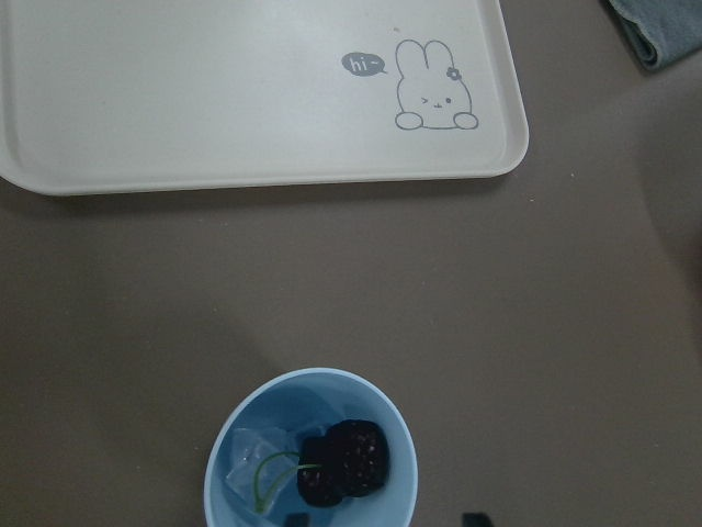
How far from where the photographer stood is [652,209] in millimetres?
370

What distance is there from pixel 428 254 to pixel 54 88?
0.216 metres

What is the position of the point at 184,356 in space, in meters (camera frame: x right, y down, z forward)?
(-0.081, 0.044, 0.248)

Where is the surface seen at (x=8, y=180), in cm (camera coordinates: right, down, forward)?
(-15.7, -3.9, 23.2)

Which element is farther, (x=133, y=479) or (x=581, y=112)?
(x=581, y=112)

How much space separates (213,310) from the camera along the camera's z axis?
0.257m

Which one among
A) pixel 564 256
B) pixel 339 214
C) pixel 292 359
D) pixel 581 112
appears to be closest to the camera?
pixel 292 359

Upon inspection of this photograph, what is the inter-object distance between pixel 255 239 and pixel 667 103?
34.6 cm

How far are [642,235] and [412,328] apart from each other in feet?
0.639

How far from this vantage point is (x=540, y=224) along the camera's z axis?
1.097 feet

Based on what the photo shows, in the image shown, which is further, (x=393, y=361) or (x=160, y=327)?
(x=393, y=361)

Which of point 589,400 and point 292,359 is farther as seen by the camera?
point 589,400

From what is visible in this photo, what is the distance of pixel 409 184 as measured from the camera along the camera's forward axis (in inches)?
12.14

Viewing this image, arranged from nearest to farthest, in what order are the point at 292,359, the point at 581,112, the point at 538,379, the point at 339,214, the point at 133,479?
1. the point at 133,479
2. the point at 292,359
3. the point at 339,214
4. the point at 538,379
5. the point at 581,112

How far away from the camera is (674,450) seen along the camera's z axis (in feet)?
1.087

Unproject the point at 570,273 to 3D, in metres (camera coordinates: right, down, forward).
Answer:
(0.144, 0.005, 0.334)

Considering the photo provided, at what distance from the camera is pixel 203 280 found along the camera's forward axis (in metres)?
0.258

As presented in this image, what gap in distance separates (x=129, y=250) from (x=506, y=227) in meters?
0.221

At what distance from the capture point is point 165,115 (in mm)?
268

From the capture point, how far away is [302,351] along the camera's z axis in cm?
26.7

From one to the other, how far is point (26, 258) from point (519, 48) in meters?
0.332

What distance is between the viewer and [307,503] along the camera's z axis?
0.759 ft

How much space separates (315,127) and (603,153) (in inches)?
8.45
